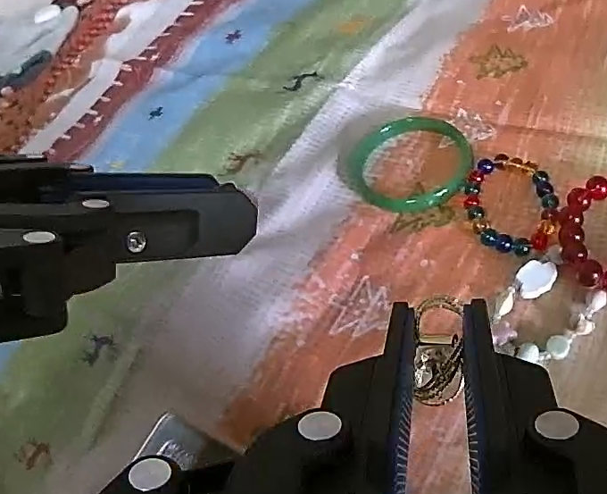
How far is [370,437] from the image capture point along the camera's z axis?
0.082m

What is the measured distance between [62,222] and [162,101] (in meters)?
0.400

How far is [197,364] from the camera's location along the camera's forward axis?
0.970 feet

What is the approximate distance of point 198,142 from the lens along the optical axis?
0.422m

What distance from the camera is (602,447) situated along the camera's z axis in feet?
0.221

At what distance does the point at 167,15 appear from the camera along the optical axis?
2.006ft

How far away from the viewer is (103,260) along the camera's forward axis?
123mm

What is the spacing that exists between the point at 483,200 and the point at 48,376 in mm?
297

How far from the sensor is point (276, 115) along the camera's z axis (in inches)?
15.89

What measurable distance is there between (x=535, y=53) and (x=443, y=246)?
173mm

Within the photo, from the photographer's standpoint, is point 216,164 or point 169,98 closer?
point 216,164

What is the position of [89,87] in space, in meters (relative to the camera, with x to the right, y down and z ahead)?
(-0.251, -0.168, 0.573)

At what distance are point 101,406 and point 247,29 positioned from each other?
376mm

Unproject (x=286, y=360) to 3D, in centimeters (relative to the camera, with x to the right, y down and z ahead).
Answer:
(-1.0, 5.8, 28.1)

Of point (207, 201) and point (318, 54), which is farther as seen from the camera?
point (318, 54)

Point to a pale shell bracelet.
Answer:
(552, 312)

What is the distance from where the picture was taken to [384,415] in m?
0.086

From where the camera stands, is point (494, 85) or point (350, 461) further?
point (494, 85)
